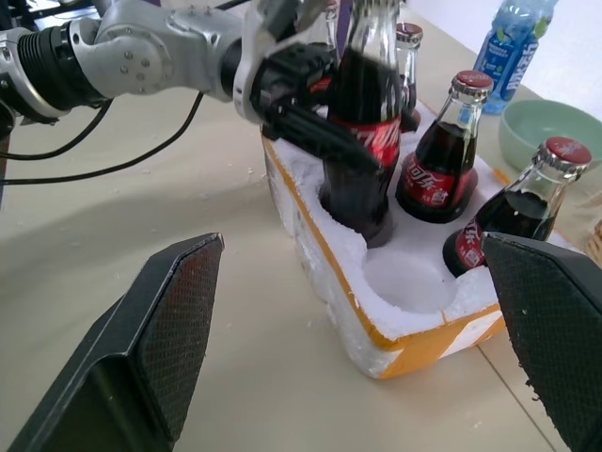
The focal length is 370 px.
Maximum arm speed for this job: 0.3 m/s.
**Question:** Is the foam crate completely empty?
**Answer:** No, there are bottles in it.

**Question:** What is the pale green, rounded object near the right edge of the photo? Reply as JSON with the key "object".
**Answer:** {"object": "bowl"}

**Question:** Seen from the camera, which is farther off, the surface at (180,202) or the surface at (125,43)? Reply in plain English.
**Answer:** That's the surface at (180,202).

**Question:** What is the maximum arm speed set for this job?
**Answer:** 0.3 m/s

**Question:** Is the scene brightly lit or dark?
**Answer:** Brightly lit

**Question:** Please report the distance between the lens and the held bottle at (362,146). Reply in plain English.
**Answer:** Somewhere near 23.9 centimetres.

